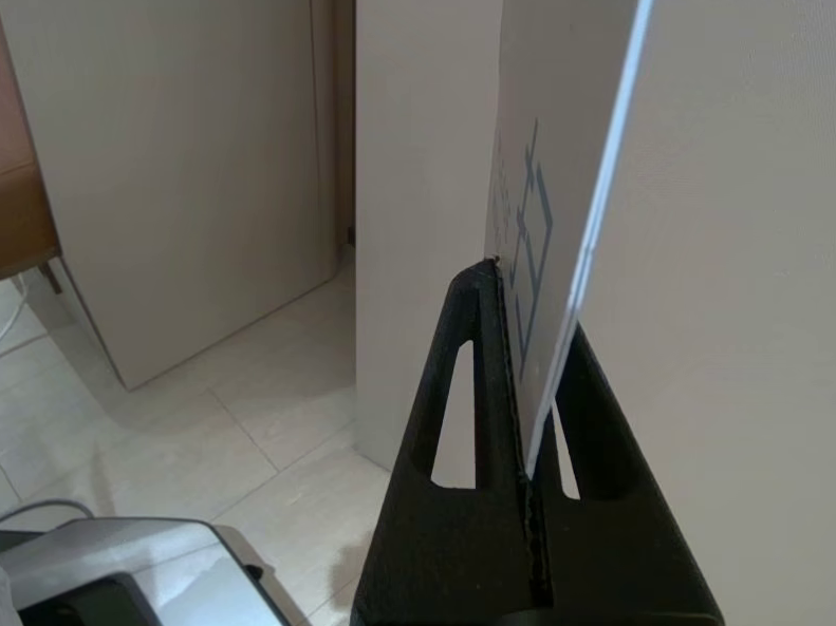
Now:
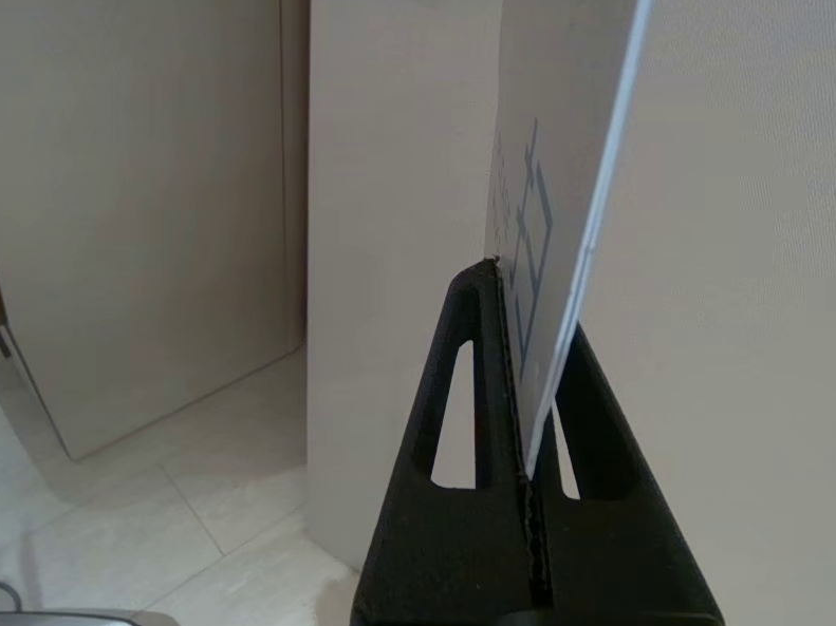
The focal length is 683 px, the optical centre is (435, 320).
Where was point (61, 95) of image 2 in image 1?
[100, 21]
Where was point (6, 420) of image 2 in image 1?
[62, 355]
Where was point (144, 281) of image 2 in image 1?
[186, 211]
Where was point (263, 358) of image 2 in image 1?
[301, 288]
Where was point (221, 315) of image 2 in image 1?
[260, 245]
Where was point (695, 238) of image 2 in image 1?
[752, 99]
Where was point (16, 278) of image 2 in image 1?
[67, 208]
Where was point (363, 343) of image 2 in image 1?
[414, 246]
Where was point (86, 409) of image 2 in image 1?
[138, 339]
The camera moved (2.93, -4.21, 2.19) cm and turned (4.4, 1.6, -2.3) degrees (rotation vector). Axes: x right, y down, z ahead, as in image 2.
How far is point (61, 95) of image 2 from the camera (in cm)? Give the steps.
Match in image 1: (100, 21)
Lens distortion: small
Without the rotation = (100, 21) rotated by (-4.4, -1.6, 2.3) degrees = (98, 65)
Parallax in x = 98 - 61 = 37 px
Pixels from centre = 98 - 435 = -337 px
Depth = (focal length · move right - pixels from centre · move ahead) / parallax = (683 · 2.93 - (-337) · 2.19) / 37 = (2001.19 - (-738.03)) / 37 = 2739.22 / 37 = 74.0 cm
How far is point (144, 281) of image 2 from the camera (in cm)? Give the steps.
Match in image 1: (186, 211)
Lens distortion: small
Without the rotation = (186, 211) rotated by (-4.4, -1.6, 2.3) degrees = (170, 253)
Parallax in y = 253 - 281 = -28 px
Pixels from centre = 253 - 320 = -67 px
Depth = (focal length · move down - pixels from centre · move ahead) / parallax = (683 · (-4.21) - (-67) · 2.19) / (-28) = (-2875.43 - (-146.73)) / (-28) = -2728.7 / (-28) = 97.5 cm
